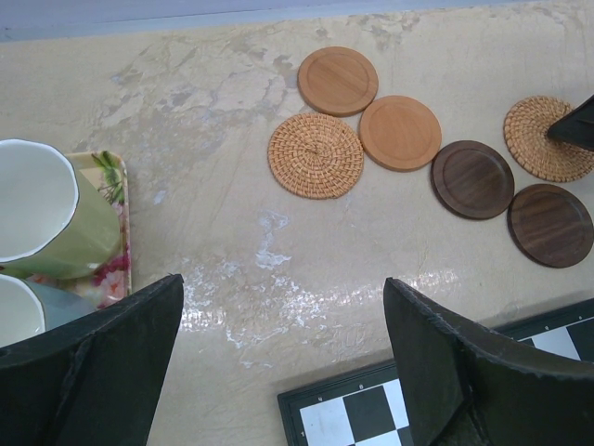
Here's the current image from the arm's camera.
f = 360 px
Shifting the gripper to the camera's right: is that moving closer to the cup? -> no
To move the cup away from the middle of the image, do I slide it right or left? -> left
